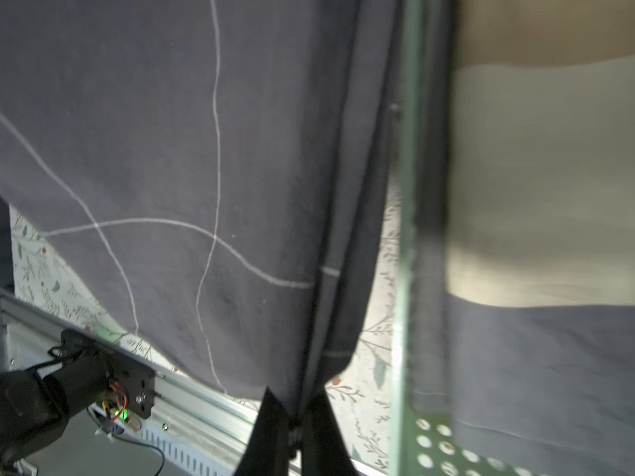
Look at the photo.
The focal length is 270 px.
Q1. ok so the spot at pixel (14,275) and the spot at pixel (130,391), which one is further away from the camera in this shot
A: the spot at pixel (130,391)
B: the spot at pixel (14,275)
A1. B

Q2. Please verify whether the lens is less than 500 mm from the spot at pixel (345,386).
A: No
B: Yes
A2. B

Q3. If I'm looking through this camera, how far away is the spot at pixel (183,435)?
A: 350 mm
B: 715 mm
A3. A

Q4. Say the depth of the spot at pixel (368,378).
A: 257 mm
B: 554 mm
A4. A

